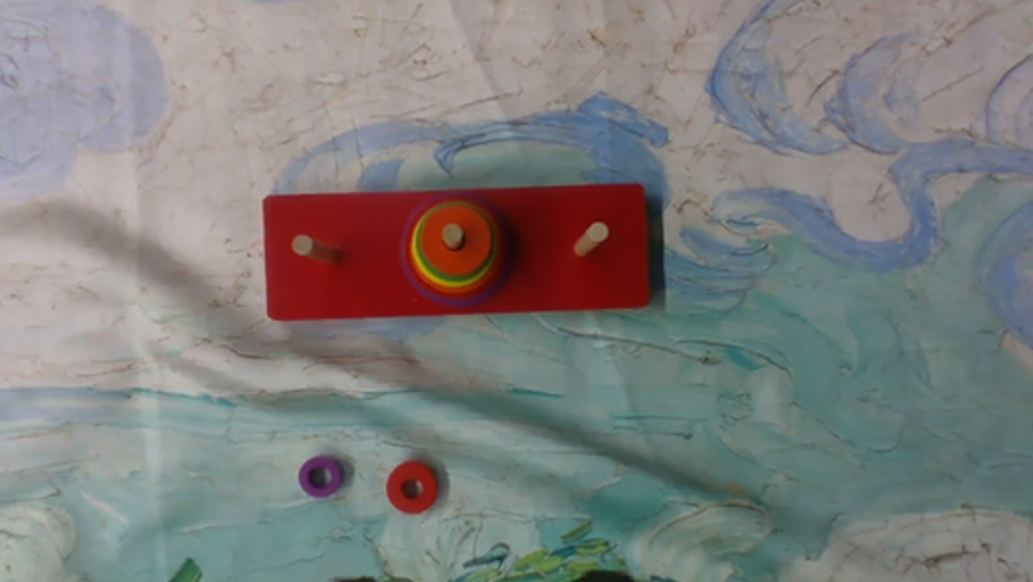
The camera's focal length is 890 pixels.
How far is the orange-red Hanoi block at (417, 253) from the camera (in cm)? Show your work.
Physical size ≈ 17.9 cm
Edge pixels: (265, 258), (647, 246)
Apparent size = √((647 − 265)² + (258 − 246)²) = 382 px
Depth = focal length × physical size ÷ apparent size = 890 × 17.9 ÷ 382 = 41.7 cm
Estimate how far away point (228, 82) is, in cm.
43.0
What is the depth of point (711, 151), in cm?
43.1
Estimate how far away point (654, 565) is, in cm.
42.6
